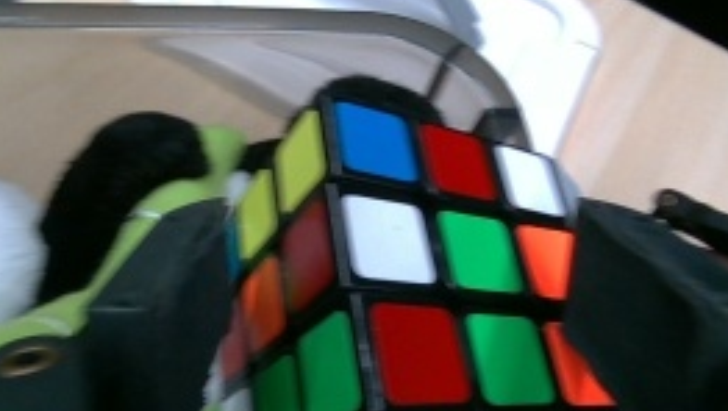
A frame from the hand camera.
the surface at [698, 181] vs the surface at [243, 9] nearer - the surface at [243, 9]
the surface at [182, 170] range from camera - 14.8 cm
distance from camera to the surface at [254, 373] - 11.9 cm
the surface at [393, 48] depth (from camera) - 15.8 cm
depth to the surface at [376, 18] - 16.0 cm
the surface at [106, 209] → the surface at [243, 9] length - 6.2 cm
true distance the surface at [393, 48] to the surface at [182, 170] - 6.2 cm
